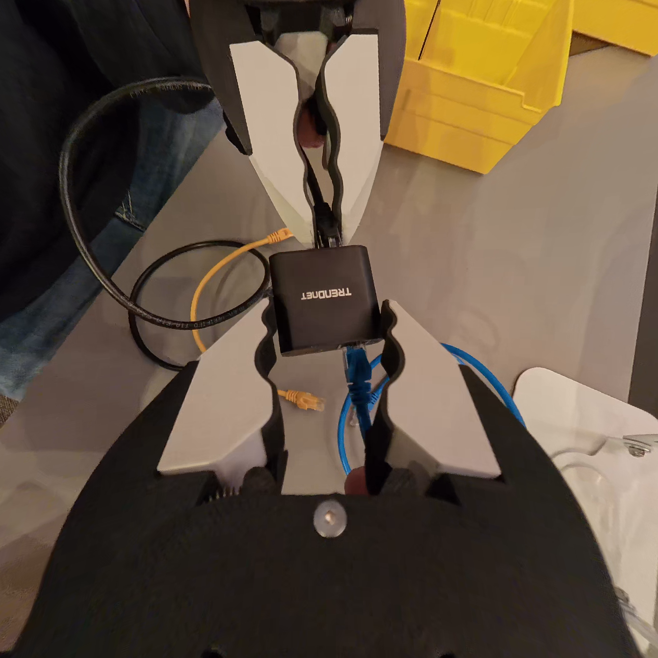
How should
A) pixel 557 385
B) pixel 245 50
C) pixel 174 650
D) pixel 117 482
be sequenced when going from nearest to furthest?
pixel 174 650, pixel 117 482, pixel 245 50, pixel 557 385

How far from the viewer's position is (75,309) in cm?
31.5

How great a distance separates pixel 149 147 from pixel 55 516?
0.415 m

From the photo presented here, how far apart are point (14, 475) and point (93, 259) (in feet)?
0.817

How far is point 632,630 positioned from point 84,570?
432 millimetres

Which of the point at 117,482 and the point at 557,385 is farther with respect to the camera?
the point at 557,385

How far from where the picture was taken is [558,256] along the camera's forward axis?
34.7 cm

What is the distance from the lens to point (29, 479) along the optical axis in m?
0.250

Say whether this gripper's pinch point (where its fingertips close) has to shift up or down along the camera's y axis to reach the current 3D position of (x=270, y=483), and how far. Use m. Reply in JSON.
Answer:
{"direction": "down", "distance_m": 0.047}

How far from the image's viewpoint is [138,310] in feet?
0.572

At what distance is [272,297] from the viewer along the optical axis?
138 mm

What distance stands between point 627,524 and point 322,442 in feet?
1.006

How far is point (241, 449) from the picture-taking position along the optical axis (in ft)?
0.215

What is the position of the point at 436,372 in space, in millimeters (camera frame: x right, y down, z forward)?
(34, 14, 88)

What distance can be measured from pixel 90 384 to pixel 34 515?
0.380 feet

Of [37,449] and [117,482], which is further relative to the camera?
[37,449]

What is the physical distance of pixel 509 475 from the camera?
61 mm

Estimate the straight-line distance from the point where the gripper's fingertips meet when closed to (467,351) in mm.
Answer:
224

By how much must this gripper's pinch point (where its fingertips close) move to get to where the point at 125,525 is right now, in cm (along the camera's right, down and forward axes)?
(-3.9, 5.1, -10.1)

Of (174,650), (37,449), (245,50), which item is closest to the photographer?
(174,650)

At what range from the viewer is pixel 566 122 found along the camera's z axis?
407mm

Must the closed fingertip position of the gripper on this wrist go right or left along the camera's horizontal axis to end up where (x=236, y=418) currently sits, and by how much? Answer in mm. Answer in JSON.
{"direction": "left", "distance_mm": 25}

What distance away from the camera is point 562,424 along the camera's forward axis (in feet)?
0.955

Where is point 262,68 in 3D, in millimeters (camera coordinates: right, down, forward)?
(-29, -115, 122)

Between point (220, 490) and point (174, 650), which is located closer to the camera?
point (174, 650)

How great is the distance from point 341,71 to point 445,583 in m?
0.179

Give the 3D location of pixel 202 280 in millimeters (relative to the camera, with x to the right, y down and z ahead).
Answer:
(-142, -54, 309)
